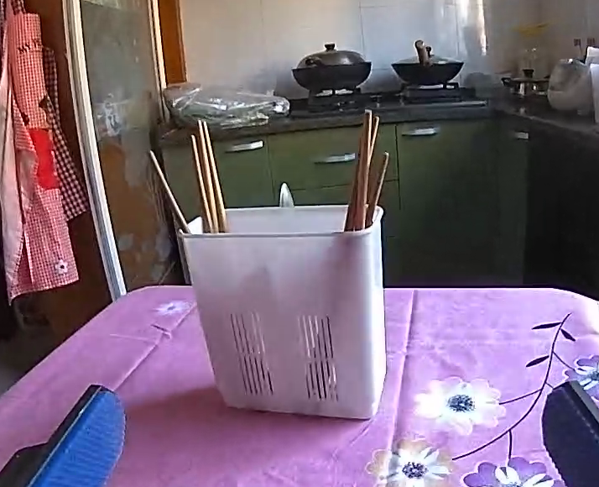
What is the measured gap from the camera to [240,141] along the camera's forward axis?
1.888 meters

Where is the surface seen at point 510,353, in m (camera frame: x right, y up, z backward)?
(0.197, -0.103, -0.449)

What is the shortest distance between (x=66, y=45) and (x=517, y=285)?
1716mm

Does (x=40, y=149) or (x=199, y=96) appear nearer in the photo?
(x=40, y=149)

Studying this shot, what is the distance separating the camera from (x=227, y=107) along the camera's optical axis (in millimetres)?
1914

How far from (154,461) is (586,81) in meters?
1.530

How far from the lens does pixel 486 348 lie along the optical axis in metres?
0.464

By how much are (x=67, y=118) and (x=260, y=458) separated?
1222 mm

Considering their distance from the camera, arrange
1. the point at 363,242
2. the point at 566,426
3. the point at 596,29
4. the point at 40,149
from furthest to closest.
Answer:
the point at 596,29 > the point at 40,149 > the point at 363,242 > the point at 566,426

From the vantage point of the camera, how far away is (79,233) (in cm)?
138.4

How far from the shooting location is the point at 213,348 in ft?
1.337

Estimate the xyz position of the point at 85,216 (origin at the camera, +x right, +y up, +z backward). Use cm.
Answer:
(-60.1, 7.7, -136.9)

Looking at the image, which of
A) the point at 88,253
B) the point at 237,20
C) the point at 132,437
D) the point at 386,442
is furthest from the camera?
the point at 237,20

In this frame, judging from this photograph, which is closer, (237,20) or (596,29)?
(596,29)

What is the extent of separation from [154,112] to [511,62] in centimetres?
167.3

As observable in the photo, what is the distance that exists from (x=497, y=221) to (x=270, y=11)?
53.92 inches

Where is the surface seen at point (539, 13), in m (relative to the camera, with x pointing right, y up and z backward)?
(1.160, 1.131, -2.154)

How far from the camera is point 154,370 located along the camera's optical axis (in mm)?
494

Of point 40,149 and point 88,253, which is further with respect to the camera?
point 88,253

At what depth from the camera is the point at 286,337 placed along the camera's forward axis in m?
0.379

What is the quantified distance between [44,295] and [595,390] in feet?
5.100

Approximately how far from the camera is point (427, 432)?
1.203 feet

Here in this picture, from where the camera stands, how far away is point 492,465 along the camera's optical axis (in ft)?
1.050
